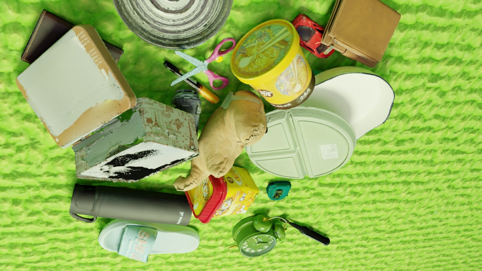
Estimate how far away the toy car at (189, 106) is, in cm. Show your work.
Edges: (172, 98), (198, 129)
Actual span ~ 7.6 cm
Span in the image = sqrt((198 - 172)**2 + (129 - 98)**2) = 40 px
Focal length ~ 350 px
Distance = focal length * actual span / span in the image = 350 * 7.6 / 40 = 66.5 cm
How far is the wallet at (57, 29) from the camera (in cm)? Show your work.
Edges: (37, 22), (117, 62)
Actual span ~ 14.0 cm
Span in the image = sqrt((117 - 37)**2 + (62 - 22)**2) = 89 px
Distance = focal length * actual span / span in the image = 350 * 14.0 / 89 = 55.1 cm
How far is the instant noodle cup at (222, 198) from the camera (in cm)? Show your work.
Edges: (191, 210), (255, 183)
Actual span ~ 14.9 cm
Span in the image = sqrt((255 - 191)**2 + (210 - 183)**2) = 69 px
Distance = focal length * actual span / span in the image = 350 * 14.9 / 69 = 75.6 cm
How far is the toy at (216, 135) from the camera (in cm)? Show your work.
Edges: (259, 97), (180, 191)
Actual span ~ 22.3 cm
Span in the image = sqrt((259 - 180)**2 + (191 - 97)**2) = 123 px
Distance = focal length * actual span / span in the image = 350 * 22.3 / 123 = 63.5 cm
